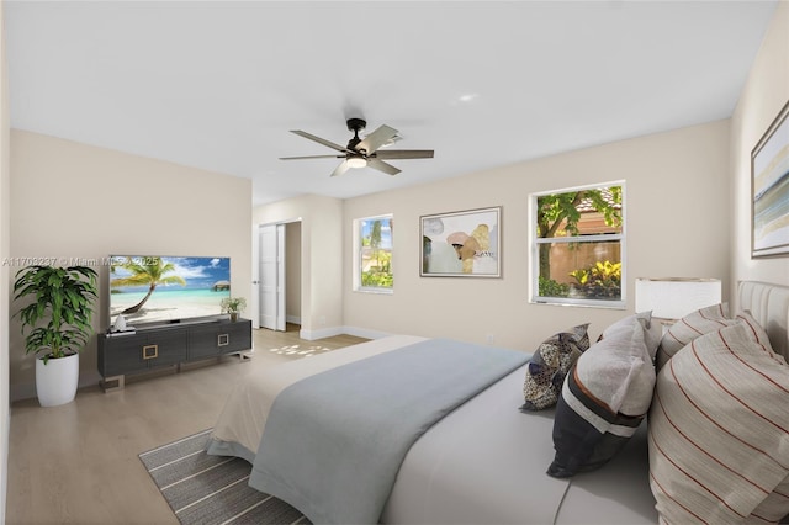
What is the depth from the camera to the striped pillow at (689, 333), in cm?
149.4
